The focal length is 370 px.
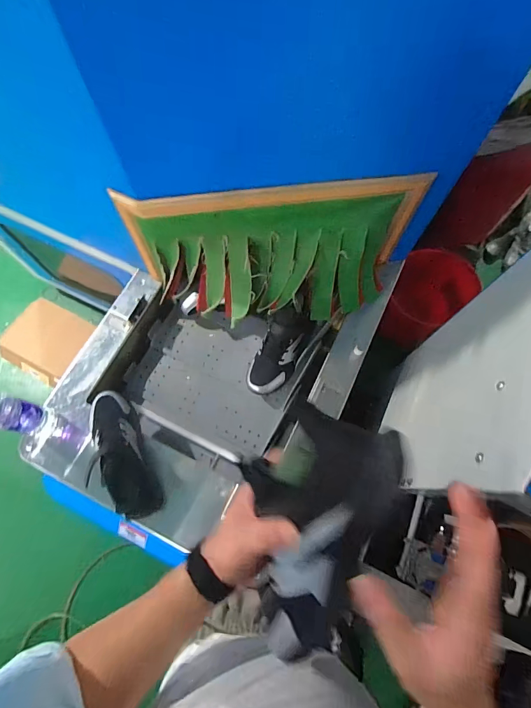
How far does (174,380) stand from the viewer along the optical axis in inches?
36.48

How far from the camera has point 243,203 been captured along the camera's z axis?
2.410ft

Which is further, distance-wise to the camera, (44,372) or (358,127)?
(44,372)

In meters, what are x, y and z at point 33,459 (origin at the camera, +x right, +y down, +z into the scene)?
(-0.490, 0.223, 0.777)

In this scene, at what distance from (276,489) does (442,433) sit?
287mm

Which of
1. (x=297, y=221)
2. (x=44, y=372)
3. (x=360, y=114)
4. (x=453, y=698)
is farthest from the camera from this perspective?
(x=44, y=372)

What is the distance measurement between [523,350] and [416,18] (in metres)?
0.457

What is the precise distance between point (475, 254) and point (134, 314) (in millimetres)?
1524

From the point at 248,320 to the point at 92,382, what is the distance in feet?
1.289

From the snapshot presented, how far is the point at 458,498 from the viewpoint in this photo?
30.7 centimetres

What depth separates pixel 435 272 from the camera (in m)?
1.399

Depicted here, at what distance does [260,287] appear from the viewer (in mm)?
868

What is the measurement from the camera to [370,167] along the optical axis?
673 millimetres

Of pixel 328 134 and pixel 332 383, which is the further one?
pixel 332 383

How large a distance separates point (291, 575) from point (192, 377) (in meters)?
0.630

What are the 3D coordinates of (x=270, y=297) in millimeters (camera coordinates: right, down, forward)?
(13, -135, 875)

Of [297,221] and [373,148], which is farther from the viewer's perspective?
[297,221]

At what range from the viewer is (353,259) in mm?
834

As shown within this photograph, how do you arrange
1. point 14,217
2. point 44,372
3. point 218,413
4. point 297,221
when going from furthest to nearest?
point 44,372, point 14,217, point 218,413, point 297,221

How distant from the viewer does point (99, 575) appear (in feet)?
4.472

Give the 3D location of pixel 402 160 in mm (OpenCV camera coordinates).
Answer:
(240, -341, 648)

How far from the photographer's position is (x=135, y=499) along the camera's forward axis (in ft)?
2.277

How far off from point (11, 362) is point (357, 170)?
1486 mm
